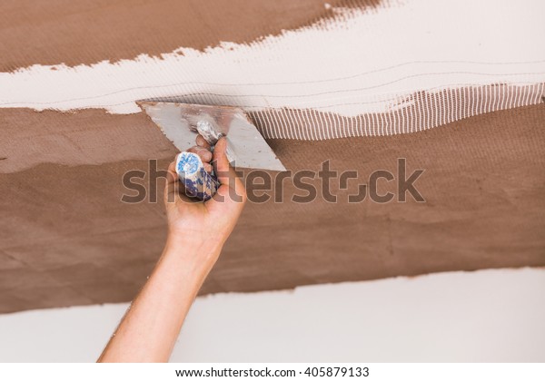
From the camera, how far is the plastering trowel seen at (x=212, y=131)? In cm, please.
128.5 cm
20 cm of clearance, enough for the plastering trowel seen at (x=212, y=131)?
Yep
